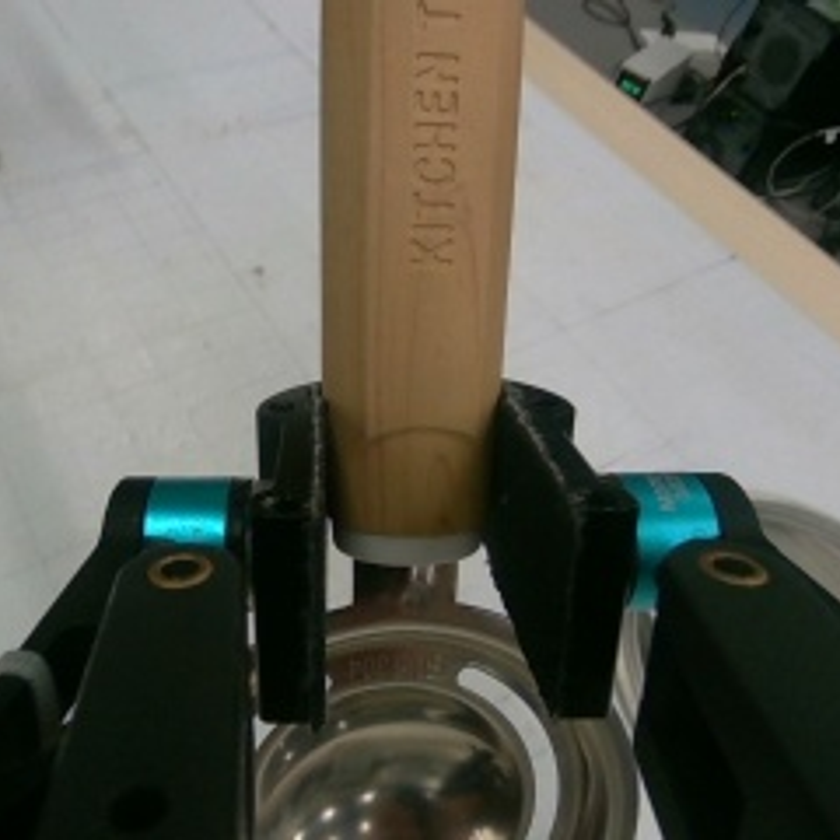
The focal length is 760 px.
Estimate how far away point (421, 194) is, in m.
0.081
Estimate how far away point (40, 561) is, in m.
0.264
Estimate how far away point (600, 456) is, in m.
0.320
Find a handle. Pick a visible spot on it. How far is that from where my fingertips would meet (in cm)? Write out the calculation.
Where the fingertips would meet: at (388, 463), depth ~ 11.2 cm
Handle: at (418, 54), depth ~ 8.1 cm
Ahead = object depth - fingertip depth = 8.1 - 11.2 = -3.1 cm
Right of the fingertips ~ 0.1 cm
Down from the fingertips ~ -4.6 cm
Distance = sqrt(ahead**2 + right**2 + down**2) = sqrt((-3.1)**2 + 0.1**2 + (-4.6)**2) = 5.5 cm
